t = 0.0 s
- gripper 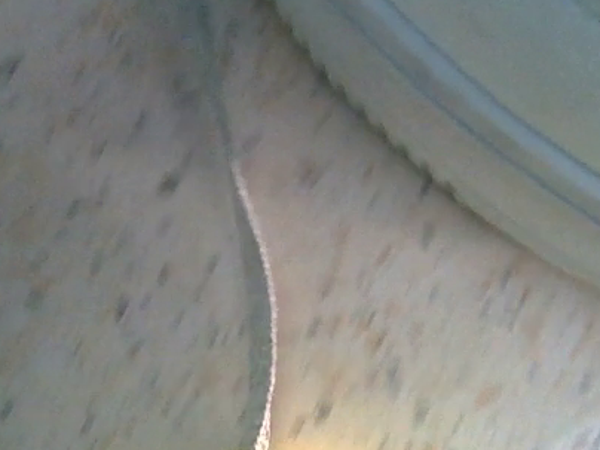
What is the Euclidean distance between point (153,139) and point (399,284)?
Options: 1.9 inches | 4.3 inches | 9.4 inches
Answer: 1.9 inches
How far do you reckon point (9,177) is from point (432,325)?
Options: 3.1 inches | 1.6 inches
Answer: 3.1 inches
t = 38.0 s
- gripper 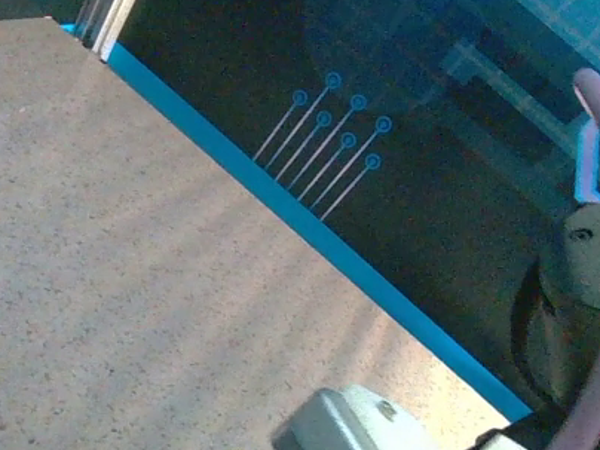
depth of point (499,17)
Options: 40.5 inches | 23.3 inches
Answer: 23.3 inches
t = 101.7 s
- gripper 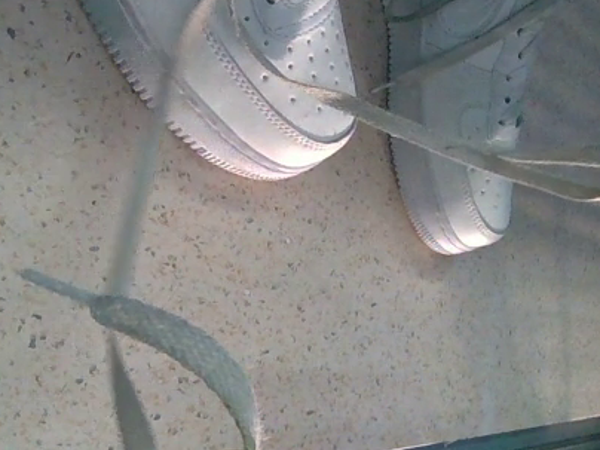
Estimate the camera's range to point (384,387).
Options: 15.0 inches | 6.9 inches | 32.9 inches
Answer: 15.0 inches
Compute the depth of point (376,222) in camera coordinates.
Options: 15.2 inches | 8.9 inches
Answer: 15.2 inches
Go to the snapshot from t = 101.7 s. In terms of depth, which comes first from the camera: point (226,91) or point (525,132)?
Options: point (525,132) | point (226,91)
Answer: point (226,91)
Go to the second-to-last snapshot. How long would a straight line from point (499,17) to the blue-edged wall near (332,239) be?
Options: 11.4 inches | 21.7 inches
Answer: 11.4 inches
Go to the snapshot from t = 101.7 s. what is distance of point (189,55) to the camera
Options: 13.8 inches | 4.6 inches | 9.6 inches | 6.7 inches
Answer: 9.6 inches
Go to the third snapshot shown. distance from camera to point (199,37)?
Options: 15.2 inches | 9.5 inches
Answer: 9.5 inches
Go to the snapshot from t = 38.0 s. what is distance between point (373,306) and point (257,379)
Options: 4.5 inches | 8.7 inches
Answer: 8.7 inches
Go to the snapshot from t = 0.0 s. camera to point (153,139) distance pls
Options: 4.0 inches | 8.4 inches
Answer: 4.0 inches
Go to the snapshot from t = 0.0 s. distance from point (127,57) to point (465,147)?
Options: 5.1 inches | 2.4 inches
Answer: 2.4 inches
